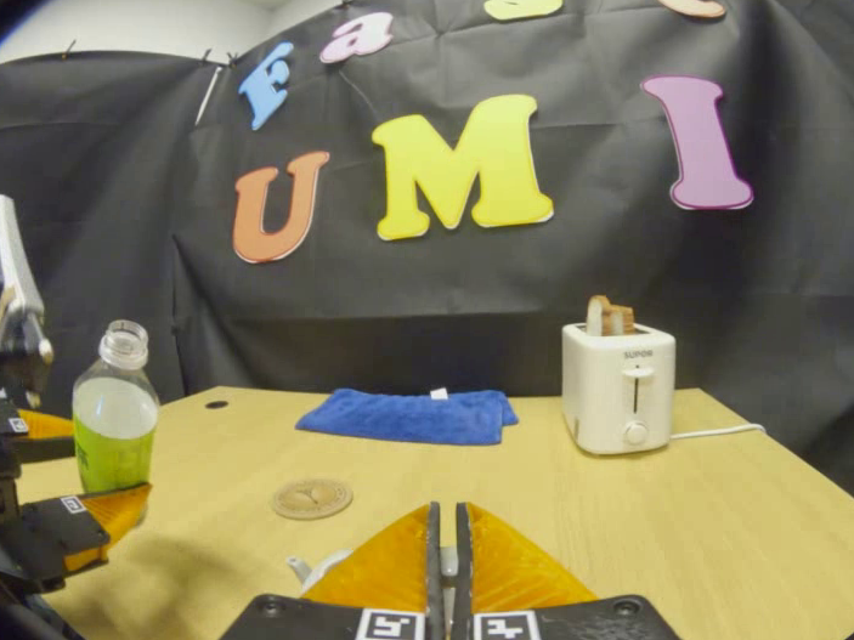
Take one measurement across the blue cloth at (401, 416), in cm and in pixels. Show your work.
Actual size ≈ 37.4 cm
Edges: (303, 416), (516, 418)
Size in pixels = √((516 - 303)² + (418 - 416)²) = 213 px
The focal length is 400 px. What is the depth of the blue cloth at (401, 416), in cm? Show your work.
Depth = focal length · actual size / size in pixels = 400 · 37.4 / 213 = 70.2 cm
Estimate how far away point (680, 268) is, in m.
0.599
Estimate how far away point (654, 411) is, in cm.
44.0
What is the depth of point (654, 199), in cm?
57.5
